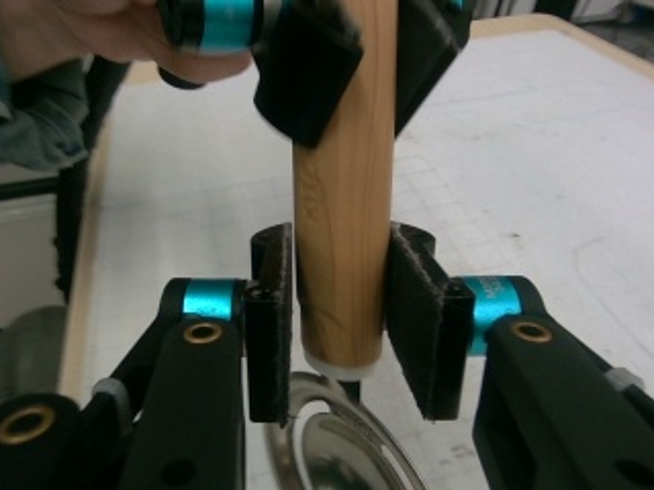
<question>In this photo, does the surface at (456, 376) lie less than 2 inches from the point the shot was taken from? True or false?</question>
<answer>False</answer>
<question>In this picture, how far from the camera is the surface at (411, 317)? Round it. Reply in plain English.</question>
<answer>The surface at (411, 317) sits about 3 inches away.</answer>
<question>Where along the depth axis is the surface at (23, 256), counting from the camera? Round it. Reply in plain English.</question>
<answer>46 inches, roughly.</answer>
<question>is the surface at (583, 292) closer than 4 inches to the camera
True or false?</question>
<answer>False</answer>
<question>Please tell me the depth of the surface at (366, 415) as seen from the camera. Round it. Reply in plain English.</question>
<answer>8 inches from the camera.</answer>
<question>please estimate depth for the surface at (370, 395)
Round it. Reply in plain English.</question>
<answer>Depth: 8 inches.</answer>
